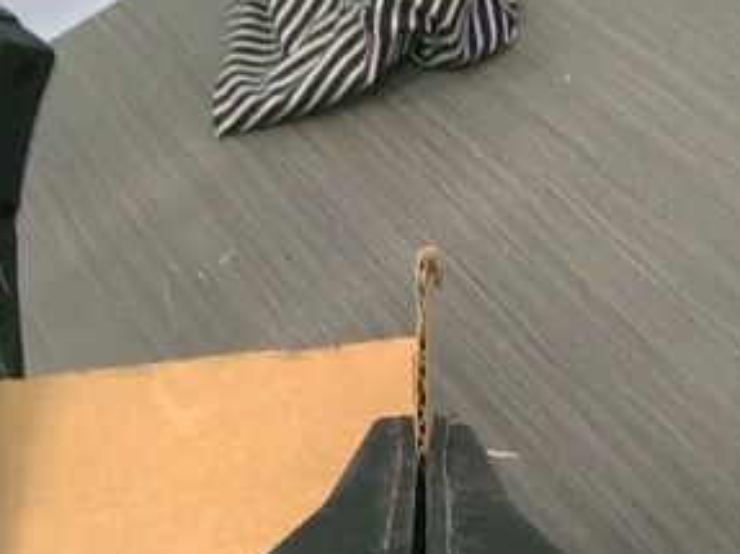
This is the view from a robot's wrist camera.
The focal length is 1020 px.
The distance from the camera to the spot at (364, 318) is 20.0 in.
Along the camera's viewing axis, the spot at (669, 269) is 19.0 in out.
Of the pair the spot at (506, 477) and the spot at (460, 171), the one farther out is the spot at (460, 171).
